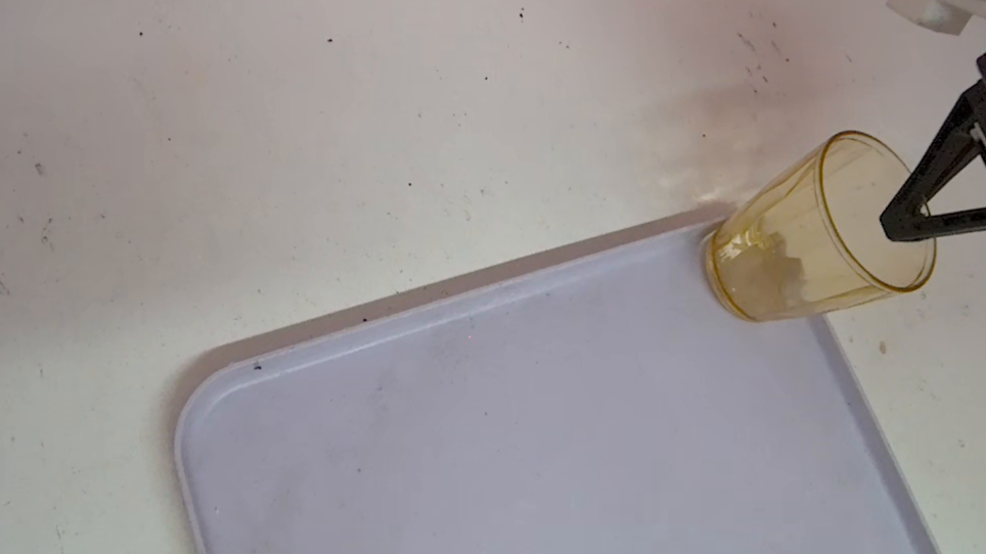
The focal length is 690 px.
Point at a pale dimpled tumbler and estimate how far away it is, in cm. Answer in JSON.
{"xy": [803, 254], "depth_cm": 34.5}
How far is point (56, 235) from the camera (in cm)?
31.2
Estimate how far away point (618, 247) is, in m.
0.397
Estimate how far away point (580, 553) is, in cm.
34.0
